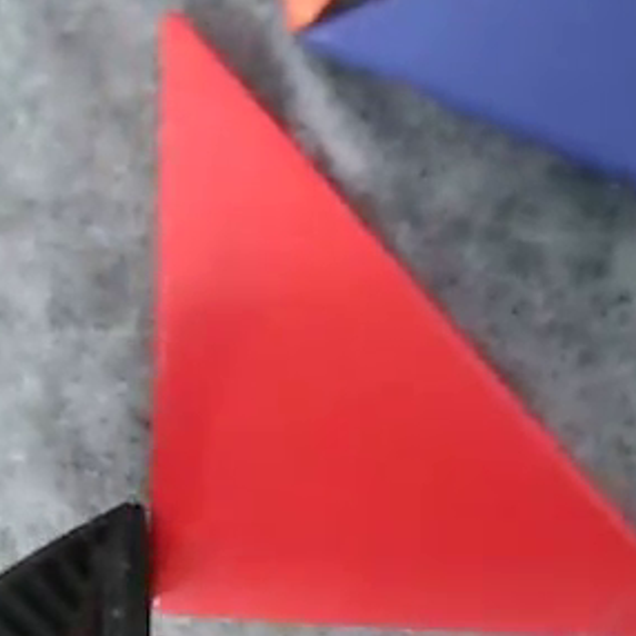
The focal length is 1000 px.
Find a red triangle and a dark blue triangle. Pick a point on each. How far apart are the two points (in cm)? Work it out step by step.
Red triangle: pixel (354, 448), depth ~ 11.3 cm
Dark blue triangle: pixel (621, 12), depth ~ 10.2 cm
Gap across the image ~ 5.1 cm
Depth gap = 11.3 - 10.2 = 1.1 cm
Total distance = sqrt(gap across the image**2 + depth gap**2) = sqrt(5.1**2 + 1.1**2) = 5.2 cm
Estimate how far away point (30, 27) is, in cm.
11.1
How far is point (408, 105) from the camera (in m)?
0.112
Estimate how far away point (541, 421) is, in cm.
12.2
